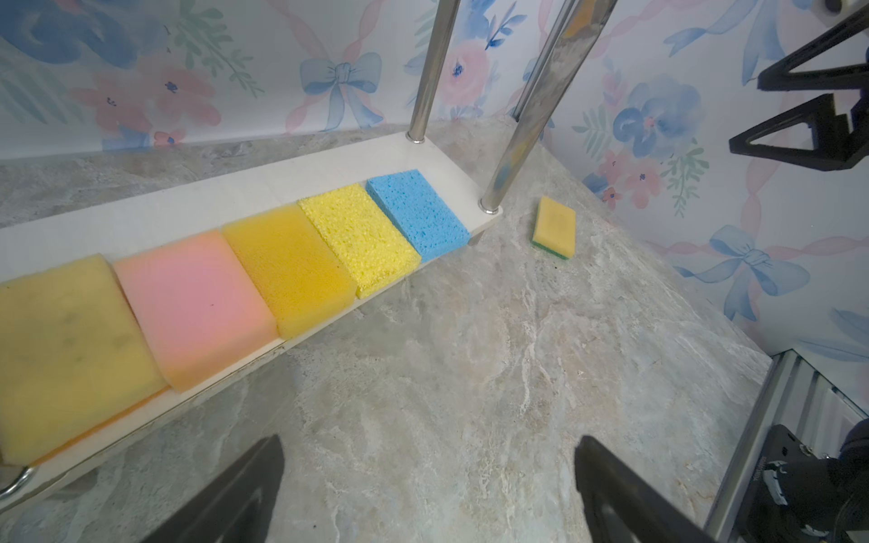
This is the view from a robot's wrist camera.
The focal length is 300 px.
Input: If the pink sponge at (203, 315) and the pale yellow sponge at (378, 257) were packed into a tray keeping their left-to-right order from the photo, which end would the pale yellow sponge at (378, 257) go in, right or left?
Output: right
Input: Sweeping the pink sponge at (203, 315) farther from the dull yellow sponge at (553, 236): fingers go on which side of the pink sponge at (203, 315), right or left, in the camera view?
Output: right
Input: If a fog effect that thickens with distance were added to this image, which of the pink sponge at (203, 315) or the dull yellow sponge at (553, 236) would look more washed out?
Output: the dull yellow sponge
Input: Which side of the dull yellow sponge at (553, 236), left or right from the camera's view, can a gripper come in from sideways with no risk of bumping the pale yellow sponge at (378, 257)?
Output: right
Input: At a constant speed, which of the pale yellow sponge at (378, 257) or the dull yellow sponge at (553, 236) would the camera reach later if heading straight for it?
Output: the dull yellow sponge
